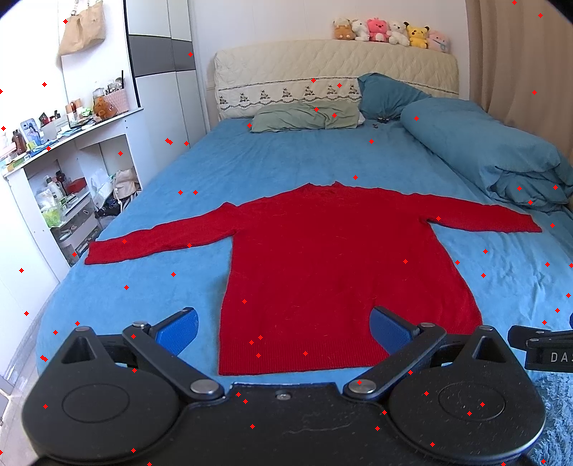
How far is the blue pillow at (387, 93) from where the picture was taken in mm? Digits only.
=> 1404
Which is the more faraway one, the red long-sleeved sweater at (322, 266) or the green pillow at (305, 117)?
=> green pillow
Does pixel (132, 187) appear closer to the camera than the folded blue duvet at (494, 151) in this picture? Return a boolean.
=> False
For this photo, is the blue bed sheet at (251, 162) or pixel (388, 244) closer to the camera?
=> pixel (388, 244)
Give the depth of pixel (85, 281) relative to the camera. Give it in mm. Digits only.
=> 494
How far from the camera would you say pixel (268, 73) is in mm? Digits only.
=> 1547
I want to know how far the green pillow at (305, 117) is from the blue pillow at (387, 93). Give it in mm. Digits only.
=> 604
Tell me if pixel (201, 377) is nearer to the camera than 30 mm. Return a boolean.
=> False
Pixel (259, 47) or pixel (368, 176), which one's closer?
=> pixel (368, 176)
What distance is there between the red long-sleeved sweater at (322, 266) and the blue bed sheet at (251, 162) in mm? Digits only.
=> 678
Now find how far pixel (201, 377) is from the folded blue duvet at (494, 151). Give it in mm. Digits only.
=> 917
